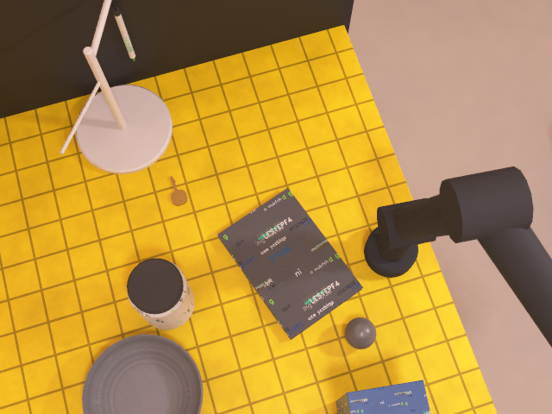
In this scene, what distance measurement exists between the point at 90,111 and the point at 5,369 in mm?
421

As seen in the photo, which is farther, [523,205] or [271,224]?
[271,224]

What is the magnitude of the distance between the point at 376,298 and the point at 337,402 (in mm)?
169

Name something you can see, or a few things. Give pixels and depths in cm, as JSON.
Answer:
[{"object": "pen", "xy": [123, 33], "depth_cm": 105.6}, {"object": "jar", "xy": [160, 293], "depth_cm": 96.3}]

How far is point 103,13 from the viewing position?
96.0 centimetres

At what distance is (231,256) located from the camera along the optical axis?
3.660ft

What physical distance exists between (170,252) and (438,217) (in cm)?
50.7

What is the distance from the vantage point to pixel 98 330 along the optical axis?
107.9 cm

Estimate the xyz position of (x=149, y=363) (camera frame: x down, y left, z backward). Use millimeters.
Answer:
(229, 185, -1060)

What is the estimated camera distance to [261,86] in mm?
1209

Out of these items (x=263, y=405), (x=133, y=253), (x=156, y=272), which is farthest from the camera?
(x=133, y=253)

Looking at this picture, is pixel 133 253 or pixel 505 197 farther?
pixel 133 253

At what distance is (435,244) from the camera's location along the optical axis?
6.715 feet

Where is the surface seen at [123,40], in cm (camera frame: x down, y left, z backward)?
(-24.8, 22.6, -107.6)

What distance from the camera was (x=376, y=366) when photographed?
106.4 cm

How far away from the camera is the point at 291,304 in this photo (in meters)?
1.08

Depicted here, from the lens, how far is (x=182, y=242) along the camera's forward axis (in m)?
1.12

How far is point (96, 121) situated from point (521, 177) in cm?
74.4
